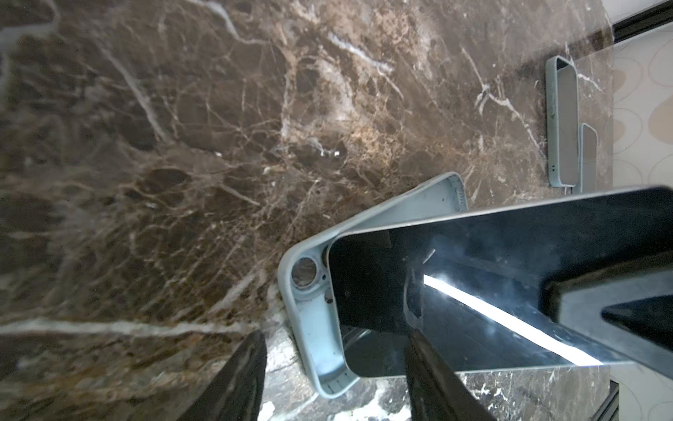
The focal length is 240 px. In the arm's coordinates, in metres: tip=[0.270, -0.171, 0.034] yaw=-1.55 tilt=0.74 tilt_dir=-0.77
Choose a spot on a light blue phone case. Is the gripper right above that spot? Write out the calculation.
Light blue phone case: pixel (313, 328)
Where the gripper would land: (303, 323)
Error right in the picture ≈ 0.006 m
Error up in the picture ≈ -0.004 m
Picture right, in the arm's axes = (cos(yaw), sin(yaw)) = (cos(-1.55), sin(-1.55)) = (0.021, -1.000)
Picture up, in the arm's axes = (-sin(yaw), cos(yaw)) = (1.000, 0.021)
Move = error right · picture right + error up · picture up = 0.006 · (0.021, -1.000) + (-0.004) · (1.000, 0.021) = (-0.004, -0.006) m
Target = tip + move = (0.270, -0.171) + (-0.004, -0.006) = (0.266, -0.177) m
Length of the move = √((-0.004)² + (-0.006)²) = 0.007 m
Lined up (within 0.02 m)? 0.007 < 0.02, so yes
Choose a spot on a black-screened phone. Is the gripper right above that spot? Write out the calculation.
Black-screened phone: pixel (473, 273)
Where the gripper would land: (303, 323)
Error right in the picture ≈ 0.058 m
Error up in the picture ≈ 0.025 m
Picture right, in the arm's axes = (cos(yaw), sin(yaw)) = (cos(-1.55), sin(-1.55)) = (0.021, -1.000)
Picture up, in the arm's axes = (-sin(yaw), cos(yaw)) = (1.000, 0.021)
Move = error right · picture right + error up · picture up = 0.058 · (0.021, -1.000) + 0.025 · (1.000, 0.021) = (0.026, -0.057) m
Target = tip + move = (0.270, -0.171) + (0.026, -0.057) = (0.296, -0.228) m
Length of the move = √(0.026² + (-0.057)²) = 0.063 m
Lined up (within 0.02 m)? 0.063 ≥ 0.02, so no
